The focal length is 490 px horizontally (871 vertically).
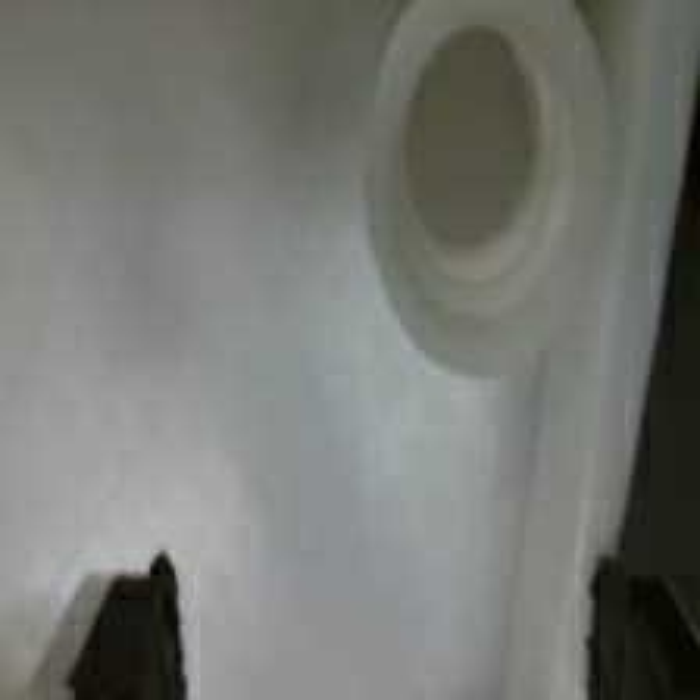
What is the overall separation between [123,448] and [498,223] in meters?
0.09

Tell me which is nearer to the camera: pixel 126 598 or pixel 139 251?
pixel 126 598

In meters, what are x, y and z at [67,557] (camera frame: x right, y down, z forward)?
(-0.073, 0.031, 0.126)

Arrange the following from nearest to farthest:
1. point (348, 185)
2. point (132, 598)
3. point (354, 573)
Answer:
1. point (132, 598)
2. point (348, 185)
3. point (354, 573)

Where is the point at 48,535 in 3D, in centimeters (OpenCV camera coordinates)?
(-7.7, 2.7, 12.5)

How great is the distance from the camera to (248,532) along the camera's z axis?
12.2 cm

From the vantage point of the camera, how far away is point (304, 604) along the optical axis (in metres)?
0.13

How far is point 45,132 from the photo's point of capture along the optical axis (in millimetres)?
100

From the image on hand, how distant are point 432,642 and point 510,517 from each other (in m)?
0.03

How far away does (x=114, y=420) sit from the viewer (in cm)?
11.6

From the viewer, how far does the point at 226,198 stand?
0.333ft

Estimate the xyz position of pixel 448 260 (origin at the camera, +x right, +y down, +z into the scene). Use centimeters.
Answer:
(1.7, -0.8, 8.8)

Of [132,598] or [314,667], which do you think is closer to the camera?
[132,598]

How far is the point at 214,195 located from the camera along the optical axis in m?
0.10

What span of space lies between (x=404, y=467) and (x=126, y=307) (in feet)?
0.21

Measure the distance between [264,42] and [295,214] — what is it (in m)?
0.02

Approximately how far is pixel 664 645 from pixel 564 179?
0.04 m

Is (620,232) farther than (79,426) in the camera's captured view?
No

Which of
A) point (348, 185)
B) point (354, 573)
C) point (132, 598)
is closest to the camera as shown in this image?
point (132, 598)

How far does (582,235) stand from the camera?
3.23 inches

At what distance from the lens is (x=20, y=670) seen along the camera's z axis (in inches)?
5.39

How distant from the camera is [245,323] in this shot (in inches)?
4.26
